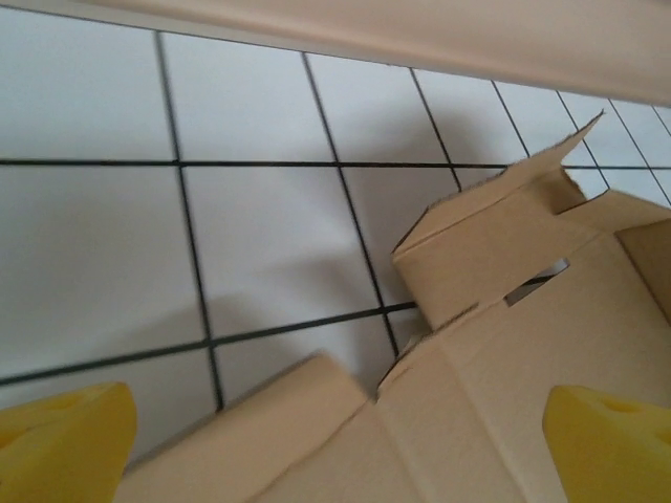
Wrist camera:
[INFO] tool-frame planar TCP move to the cardboard at x=451, y=432: Right 2 in, down 4 in.
[INFO] jaw tips to the cardboard at x=451, y=432 forward along the tool axis: 3 in.
